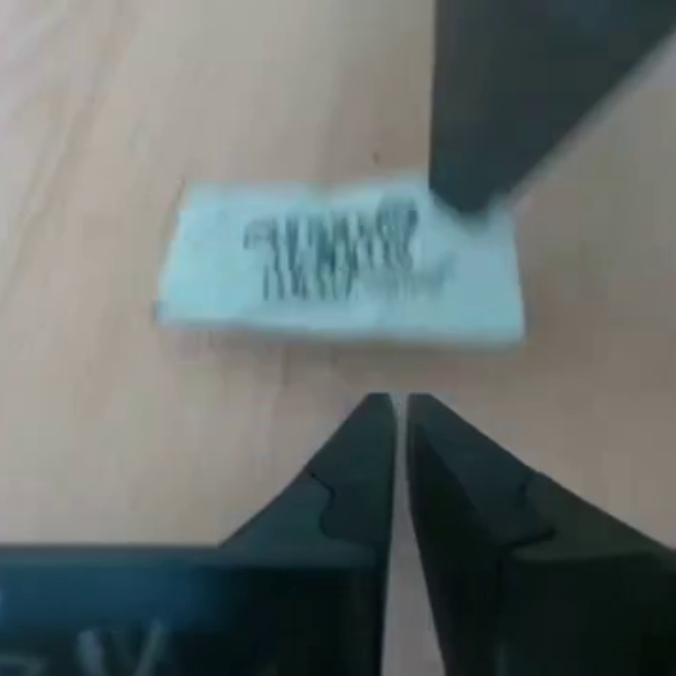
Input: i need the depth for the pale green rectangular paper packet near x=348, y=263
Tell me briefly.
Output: Depth: 111 millimetres.
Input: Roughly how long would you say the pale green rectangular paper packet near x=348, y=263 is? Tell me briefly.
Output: About 63 millimetres, I think.
